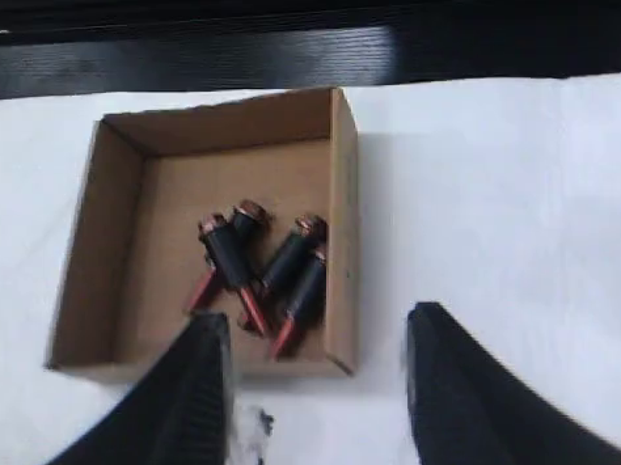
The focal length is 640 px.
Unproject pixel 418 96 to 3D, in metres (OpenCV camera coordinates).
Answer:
(0.065, -0.082, 0.382)

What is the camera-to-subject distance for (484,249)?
13.26 inches

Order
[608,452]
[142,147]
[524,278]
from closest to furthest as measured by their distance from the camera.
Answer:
[608,452]
[524,278]
[142,147]

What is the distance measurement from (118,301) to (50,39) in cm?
23.8

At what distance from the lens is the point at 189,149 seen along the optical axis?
40.3cm

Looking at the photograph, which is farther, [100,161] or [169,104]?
[169,104]

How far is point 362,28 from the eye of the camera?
0.415 m

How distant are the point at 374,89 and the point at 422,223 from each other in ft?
0.313

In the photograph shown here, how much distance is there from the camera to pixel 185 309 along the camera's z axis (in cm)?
36.7

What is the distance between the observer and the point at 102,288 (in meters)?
0.371

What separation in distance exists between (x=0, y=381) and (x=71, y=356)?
3.02 inches

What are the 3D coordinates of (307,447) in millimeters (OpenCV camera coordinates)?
(-2, 105, 326)

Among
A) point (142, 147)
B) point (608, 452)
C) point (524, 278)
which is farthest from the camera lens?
point (142, 147)

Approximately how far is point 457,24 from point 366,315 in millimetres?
195

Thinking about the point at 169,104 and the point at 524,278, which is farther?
the point at 169,104

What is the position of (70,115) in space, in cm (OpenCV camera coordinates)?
(-17.2, -8.3, 45.3)

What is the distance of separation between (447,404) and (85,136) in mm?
403

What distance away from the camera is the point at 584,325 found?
0.311 m

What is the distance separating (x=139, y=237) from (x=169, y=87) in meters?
0.113

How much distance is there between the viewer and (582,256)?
322mm

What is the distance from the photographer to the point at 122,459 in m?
0.080

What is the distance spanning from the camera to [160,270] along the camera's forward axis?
15.15 inches

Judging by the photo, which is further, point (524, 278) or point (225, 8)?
point (225, 8)
